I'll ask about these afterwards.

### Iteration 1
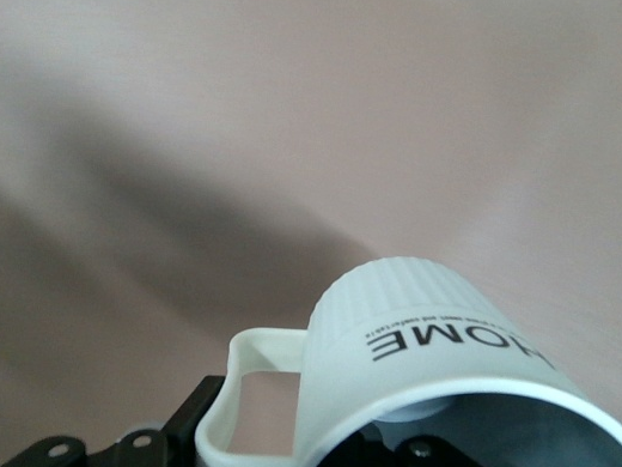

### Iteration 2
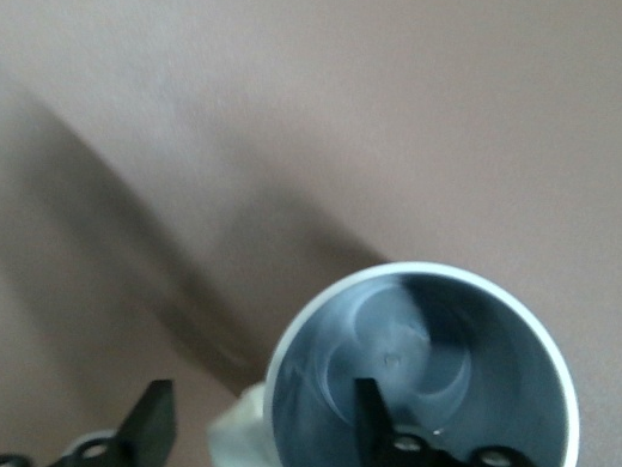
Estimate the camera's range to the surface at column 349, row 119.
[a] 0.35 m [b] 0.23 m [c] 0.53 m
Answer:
[b] 0.23 m
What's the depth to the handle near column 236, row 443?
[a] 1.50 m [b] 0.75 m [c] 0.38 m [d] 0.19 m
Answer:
[d] 0.19 m
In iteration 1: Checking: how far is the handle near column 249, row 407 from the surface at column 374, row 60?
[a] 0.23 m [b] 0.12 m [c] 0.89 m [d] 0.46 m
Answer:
[a] 0.23 m
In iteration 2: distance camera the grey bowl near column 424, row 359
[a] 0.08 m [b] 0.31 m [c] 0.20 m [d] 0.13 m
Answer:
[c] 0.20 m
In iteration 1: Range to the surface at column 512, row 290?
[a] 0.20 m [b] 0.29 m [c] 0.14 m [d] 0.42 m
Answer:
[b] 0.29 m
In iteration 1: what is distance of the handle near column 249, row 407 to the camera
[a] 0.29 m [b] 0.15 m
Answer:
[a] 0.29 m
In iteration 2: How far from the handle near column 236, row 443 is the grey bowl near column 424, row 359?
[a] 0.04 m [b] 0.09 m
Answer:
[b] 0.09 m
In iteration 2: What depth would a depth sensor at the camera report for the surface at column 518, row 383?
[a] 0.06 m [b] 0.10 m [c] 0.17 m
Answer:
[c] 0.17 m
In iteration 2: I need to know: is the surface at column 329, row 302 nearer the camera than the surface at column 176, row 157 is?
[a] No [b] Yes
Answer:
[b] Yes
